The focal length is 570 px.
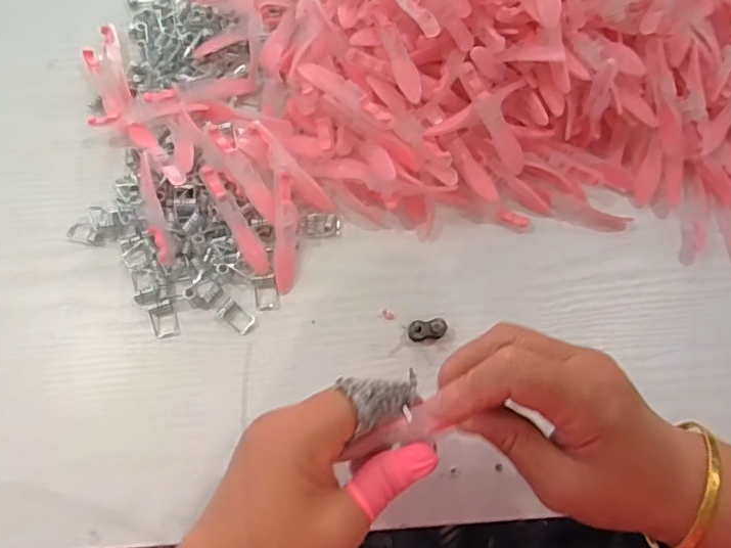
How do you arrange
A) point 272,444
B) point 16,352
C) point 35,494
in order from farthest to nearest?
point 16,352
point 35,494
point 272,444

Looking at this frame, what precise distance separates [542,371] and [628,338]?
0.566 ft

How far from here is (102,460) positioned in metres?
0.348

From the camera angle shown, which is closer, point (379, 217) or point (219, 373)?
point (219, 373)

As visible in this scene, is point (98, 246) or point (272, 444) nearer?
point (272, 444)

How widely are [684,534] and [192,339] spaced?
0.944 ft

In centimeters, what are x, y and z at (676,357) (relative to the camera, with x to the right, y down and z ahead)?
(19.9, 5.4, 35.1)

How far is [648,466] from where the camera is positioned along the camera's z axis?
0.226m

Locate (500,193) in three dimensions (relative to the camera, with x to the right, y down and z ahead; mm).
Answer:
(94, -56, 388)

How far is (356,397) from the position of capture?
0.248 metres

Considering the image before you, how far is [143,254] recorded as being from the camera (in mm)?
389

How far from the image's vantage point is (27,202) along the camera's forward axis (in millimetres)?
417

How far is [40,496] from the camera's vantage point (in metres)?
0.341

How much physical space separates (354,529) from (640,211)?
0.290 m

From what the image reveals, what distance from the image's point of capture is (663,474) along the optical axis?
0.749 feet

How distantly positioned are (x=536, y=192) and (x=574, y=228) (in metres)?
0.038

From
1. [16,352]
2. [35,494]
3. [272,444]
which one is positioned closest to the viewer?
[272,444]

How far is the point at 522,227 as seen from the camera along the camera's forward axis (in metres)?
0.382

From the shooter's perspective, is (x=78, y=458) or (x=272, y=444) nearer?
(x=272, y=444)

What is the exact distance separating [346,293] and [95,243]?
17.0 centimetres

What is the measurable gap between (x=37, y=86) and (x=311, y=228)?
0.816 feet

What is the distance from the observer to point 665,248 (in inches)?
14.89

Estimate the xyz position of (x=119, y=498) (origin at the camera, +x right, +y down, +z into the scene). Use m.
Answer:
(-0.139, 0.127, 0.336)
